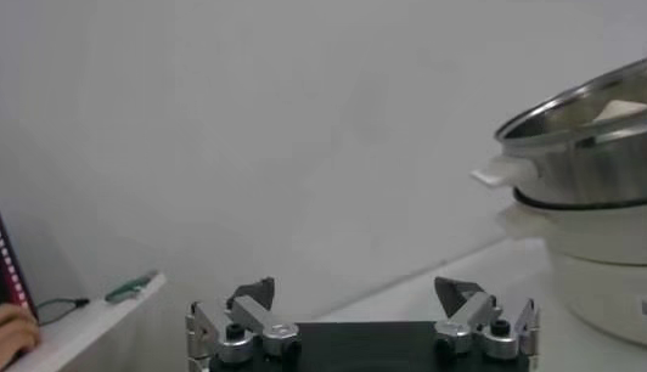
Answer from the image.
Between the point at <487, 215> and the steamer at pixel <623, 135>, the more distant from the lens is the point at <487, 215>.
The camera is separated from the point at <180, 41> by 71.7 centimetres.
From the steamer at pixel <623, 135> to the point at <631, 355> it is 21.1 centimetres.
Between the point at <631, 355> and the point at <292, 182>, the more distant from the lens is the point at <292, 182>.
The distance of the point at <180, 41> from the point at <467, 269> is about 63.6 centimetres.
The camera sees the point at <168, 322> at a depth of 80.0 centimetres.
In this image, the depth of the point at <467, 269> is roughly 65.9 centimetres.
